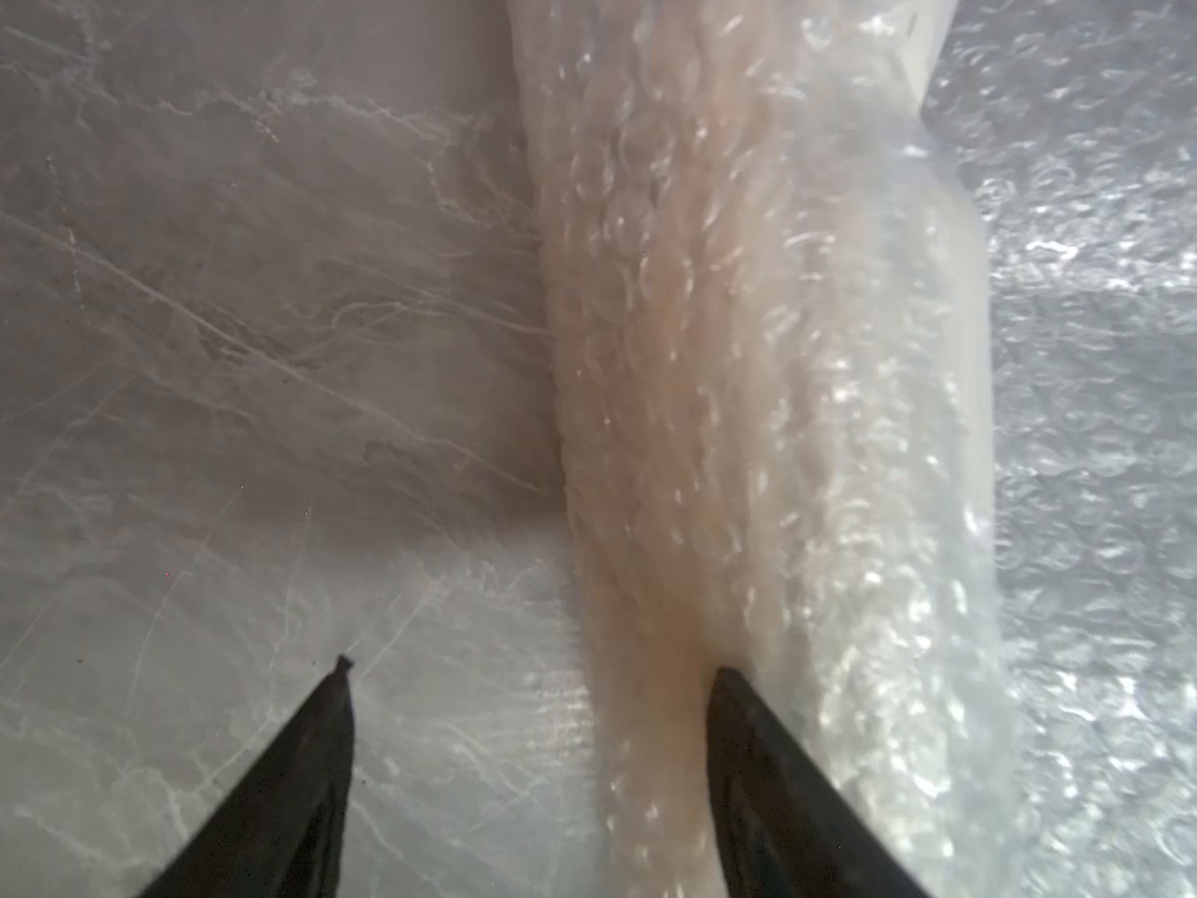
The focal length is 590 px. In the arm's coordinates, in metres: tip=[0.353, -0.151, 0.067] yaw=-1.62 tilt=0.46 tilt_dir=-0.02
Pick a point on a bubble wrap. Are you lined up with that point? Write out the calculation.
Bubble wrap: at (1169, 105)
Where the gripper would land: (544, 585)
Error right in the picture ≈ 0.148 m
Error up in the picture ≈ 0.106 m
Picture right, in the arm's axes = (cos(yaw), sin(yaw)) = (cos(-1.62), sin(-1.62)) = (-0.049, -0.999)
Picture up, in the arm's axes = (-sin(yaw), cos(yaw)) = (0.999, -0.049)
Move = error right × picture right + error up × picture up = 0.148 × (-0.049, -0.999) + 0.106 × (0.999, -0.049) = (0.099, -0.153) m
Goal = tip + move = (0.353, -0.151) + (0.099, -0.153) = (0.452, -0.304) m
Distance to move = √(0.099² + (-0.153)²) = 0.182 m
Lined up (within 0.02 m)? 0.182 ≥ 0.02, so no
